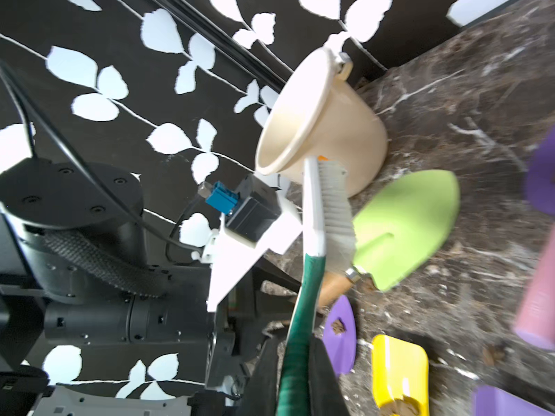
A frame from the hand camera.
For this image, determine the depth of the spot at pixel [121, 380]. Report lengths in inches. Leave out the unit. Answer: 24.4
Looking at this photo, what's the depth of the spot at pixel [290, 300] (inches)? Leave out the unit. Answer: 8.0
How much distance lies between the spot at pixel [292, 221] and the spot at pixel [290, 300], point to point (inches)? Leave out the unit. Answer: 3.3
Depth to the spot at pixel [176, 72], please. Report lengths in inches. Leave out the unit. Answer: 25.8
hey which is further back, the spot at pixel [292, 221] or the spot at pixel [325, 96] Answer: spot at pixel [325, 96]
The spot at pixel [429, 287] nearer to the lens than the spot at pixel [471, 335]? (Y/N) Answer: N
